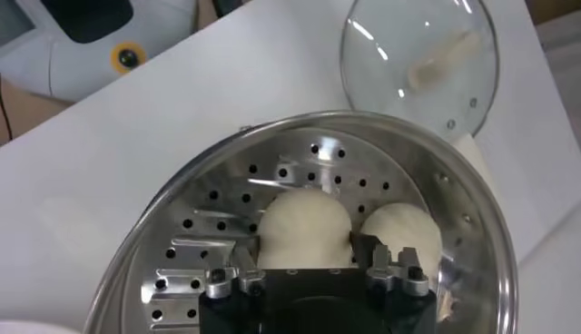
What distance is the tray located at (x=227, y=196) from the camera at? I need it in cm. Use a full sentence.

From where the picture was taken, the tray located at (x=227, y=196) is about 22.8 centimetres away.

Taking 58 centimetres as the threshold, is the spot at (x=8, y=151) beyond it from the camera?

no

In terms of depth, which comes first from the camera: the spot at (x=14, y=119) or the spot at (x=315, y=279)? Use a full sentence.

Of the spot at (x=14, y=119) and the spot at (x=315, y=279), the one in front from the camera's view is the spot at (x=315, y=279).

What's the camera's distance to the spot at (x=378, y=148)? I need it in cm. Use a full sentence.

The depth of the spot at (x=378, y=148) is 26.4 centimetres.

How far apart are the spot at (x=315, y=279) and the tray located at (x=227, y=196) in real space, point to point? I need it in cm. Reply in plain English.

Straight-line distance, the spot at (x=315, y=279) to the tray located at (x=227, y=196): 10.2 centimetres.

